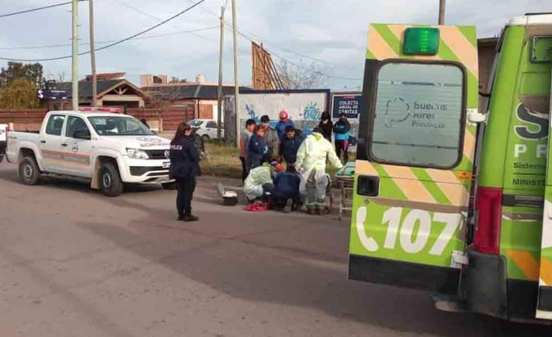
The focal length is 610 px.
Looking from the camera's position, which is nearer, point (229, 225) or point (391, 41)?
point (391, 41)

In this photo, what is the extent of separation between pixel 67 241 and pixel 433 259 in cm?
578

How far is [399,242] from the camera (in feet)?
15.0

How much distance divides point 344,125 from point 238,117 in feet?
21.5

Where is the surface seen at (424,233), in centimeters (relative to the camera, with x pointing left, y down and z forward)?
(-111, 48, 451)

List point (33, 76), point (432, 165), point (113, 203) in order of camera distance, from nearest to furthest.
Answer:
point (432, 165) → point (113, 203) → point (33, 76)

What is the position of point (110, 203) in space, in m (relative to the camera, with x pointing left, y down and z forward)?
(3.30, 0.70, 12.10)

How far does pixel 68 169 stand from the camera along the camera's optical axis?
1378 centimetres

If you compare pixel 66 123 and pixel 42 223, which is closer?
pixel 42 223

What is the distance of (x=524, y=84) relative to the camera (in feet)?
13.4

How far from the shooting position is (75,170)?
13.6 meters

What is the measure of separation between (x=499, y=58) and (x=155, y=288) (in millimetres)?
4041

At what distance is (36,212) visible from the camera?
1105 centimetres

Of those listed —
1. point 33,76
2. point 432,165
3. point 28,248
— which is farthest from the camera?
point 33,76

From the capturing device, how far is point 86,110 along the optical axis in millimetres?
14750

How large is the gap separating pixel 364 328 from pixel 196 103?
46.4 m

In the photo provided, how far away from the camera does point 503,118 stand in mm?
4086

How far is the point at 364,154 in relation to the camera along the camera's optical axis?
4621 millimetres

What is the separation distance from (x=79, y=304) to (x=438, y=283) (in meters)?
3.34

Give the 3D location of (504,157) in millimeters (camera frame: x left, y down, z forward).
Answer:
(-1530, -72, 4070)

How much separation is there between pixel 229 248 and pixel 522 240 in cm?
473

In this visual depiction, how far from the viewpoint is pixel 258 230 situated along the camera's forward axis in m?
9.42
